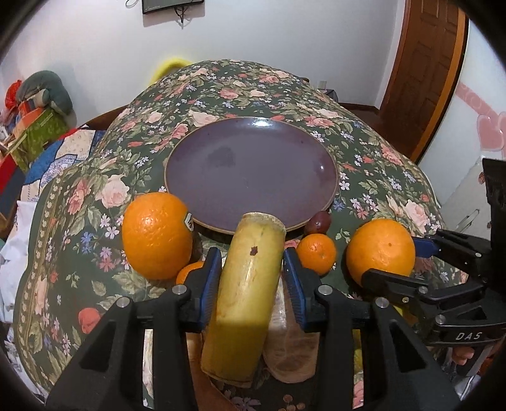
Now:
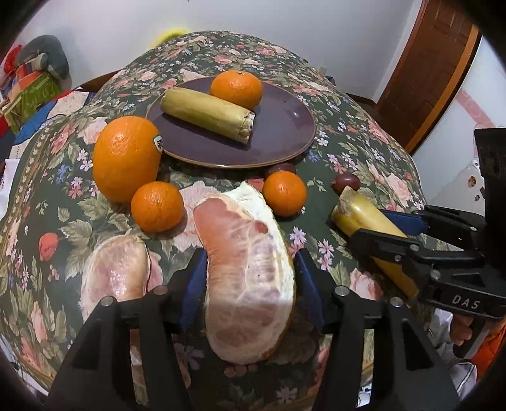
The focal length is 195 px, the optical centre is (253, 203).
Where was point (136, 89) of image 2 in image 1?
[145, 134]
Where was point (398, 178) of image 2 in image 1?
[415, 204]
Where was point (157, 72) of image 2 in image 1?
[164, 113]
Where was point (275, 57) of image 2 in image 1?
[280, 84]
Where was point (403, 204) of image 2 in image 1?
[421, 232]
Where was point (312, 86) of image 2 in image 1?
[323, 114]
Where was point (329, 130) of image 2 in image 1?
[348, 168]
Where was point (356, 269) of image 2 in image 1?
hidden
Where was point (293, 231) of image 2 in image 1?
hidden
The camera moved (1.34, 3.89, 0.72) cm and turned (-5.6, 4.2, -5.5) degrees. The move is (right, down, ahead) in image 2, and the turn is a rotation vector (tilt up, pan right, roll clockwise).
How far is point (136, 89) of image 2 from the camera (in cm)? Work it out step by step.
In image 1: (145, 134)
Lens distortion: too large to triangulate
Depth ≈ 27.5 cm
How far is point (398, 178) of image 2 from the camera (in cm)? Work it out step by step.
In image 1: (415, 204)
Lens distortion: too large to triangulate
Depth ≈ 23.3 cm
